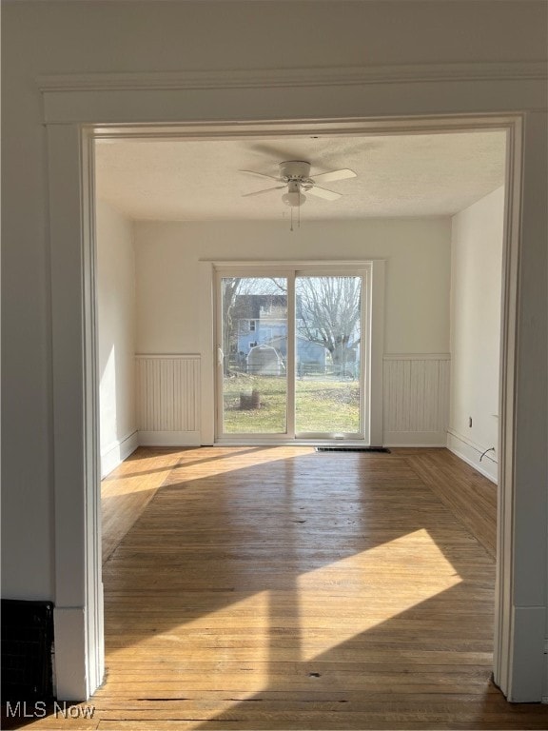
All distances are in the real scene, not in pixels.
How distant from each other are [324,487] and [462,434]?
6.19ft

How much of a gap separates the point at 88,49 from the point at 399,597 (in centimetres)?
268

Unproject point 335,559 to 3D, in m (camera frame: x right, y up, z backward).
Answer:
(0.36, -1.13, -2.72)

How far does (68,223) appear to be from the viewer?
5.32 feet

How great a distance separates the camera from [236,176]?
365cm

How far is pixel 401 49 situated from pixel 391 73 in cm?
8

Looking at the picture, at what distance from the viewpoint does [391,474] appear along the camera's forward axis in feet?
14.3

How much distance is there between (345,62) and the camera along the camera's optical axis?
1579 mm

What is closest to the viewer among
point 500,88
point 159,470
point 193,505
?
point 500,88

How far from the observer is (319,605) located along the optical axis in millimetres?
2256

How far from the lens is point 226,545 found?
289 centimetres

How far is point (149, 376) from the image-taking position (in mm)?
5352

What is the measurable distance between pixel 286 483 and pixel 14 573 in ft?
8.66

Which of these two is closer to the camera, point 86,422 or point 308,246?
point 86,422

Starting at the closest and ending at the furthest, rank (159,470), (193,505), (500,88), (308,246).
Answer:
(500,88), (193,505), (159,470), (308,246)

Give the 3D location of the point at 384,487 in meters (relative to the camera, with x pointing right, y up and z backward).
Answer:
(0.95, -1.04, -3.98)

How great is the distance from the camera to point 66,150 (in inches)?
63.4

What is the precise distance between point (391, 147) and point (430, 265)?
2430mm

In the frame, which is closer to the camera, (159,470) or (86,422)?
(86,422)

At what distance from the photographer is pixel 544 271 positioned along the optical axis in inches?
63.4

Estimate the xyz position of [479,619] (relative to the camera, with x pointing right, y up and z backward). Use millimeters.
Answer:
(950, -1175, -2160)

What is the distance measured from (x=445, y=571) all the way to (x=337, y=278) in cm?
354

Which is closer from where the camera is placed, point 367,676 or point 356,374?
point 367,676
